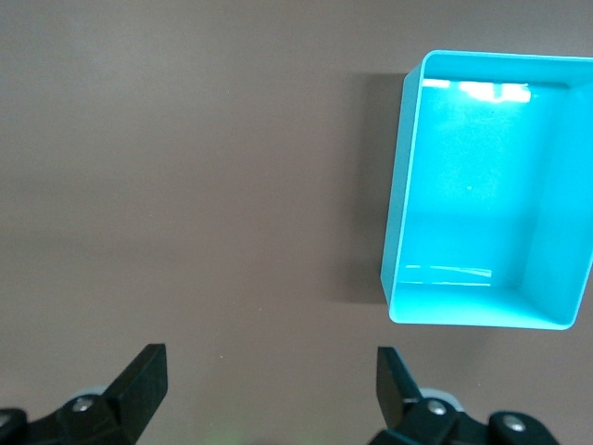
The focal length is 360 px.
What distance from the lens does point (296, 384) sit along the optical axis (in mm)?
599

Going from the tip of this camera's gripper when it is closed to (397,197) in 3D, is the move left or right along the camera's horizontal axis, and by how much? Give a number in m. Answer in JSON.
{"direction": "right", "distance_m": 0.135}

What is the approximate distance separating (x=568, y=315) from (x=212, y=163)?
50.8 centimetres

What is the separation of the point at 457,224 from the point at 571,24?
0.29 meters

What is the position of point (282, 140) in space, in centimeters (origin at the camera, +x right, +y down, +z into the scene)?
(-2.3, -11.4, 49.2)

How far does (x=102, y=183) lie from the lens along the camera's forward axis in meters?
0.51

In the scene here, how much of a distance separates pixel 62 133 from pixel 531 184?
2.155 ft

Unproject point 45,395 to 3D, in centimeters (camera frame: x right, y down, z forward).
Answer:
(-43.4, 29.4, 60.9)

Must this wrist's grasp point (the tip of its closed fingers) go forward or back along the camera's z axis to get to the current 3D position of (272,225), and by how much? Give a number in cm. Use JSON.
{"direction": "forward", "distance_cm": 36.1}

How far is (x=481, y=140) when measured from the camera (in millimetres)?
485

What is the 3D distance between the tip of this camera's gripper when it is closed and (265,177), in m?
0.37

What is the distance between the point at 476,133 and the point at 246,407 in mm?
563

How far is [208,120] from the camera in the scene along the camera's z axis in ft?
1.59

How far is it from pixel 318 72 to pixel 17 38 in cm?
39.0

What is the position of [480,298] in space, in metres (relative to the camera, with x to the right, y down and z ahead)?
(0.262, 0.107, 0.514)

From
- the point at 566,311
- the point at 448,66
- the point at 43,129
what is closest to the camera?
the point at 448,66

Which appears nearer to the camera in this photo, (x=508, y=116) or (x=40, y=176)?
(x=508, y=116)

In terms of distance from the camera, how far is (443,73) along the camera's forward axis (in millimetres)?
451

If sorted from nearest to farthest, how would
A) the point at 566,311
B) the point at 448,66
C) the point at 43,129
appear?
1. the point at 448,66
2. the point at 566,311
3. the point at 43,129

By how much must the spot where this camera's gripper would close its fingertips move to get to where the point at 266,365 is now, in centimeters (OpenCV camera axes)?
(-4.3, 17.4, 42.6)

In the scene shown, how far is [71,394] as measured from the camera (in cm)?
60.9

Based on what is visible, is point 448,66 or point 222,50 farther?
point 222,50

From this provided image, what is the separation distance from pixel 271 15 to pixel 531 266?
50.0cm

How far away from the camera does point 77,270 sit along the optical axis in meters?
0.55

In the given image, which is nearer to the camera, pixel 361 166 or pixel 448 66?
pixel 448 66

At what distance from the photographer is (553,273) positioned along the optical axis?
47.7 cm

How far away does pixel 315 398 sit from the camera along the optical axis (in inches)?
23.88
